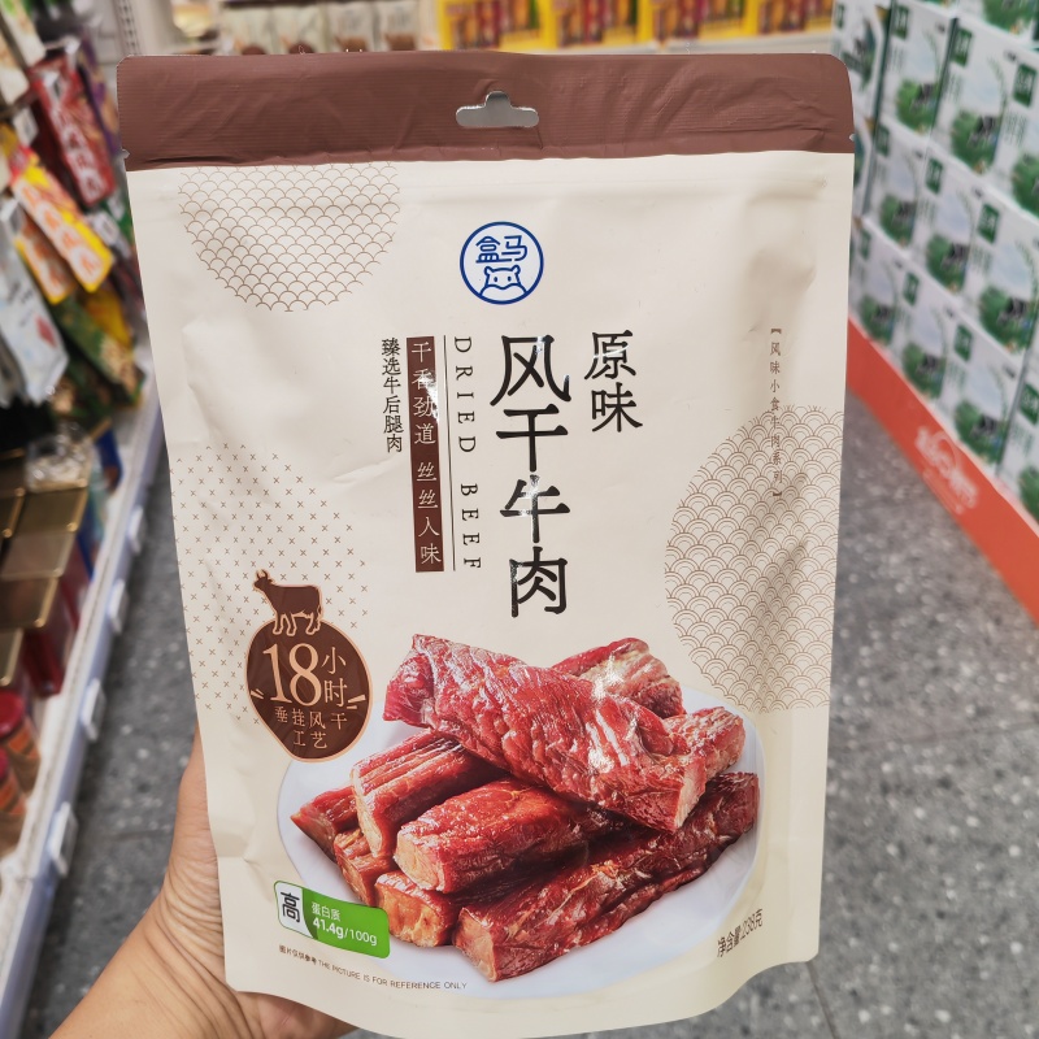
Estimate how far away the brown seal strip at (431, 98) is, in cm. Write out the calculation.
Edges: (121, 112), (852, 98)
Actual span ≈ 20.7 cm
Span in pixels = √((852 − 121)² + (112 − 98)²) = 731 px
Focal length ≈ 1080 px
Depth = focal length × actual span / span in pixels = 1080 × 20.7 / 731 = 30.6 cm
